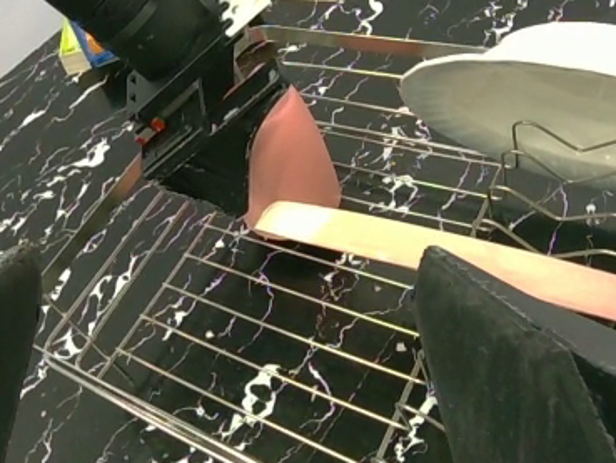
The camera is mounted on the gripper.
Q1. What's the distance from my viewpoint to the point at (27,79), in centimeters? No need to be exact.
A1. Around 75 cm.

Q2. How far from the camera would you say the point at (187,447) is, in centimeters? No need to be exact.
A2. Around 43 cm.

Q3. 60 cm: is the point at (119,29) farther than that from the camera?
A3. No.

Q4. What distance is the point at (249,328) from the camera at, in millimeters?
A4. Around 482 mm.

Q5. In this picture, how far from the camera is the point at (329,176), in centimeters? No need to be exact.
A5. Around 49 cm.

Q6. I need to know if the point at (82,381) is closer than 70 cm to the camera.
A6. Yes.

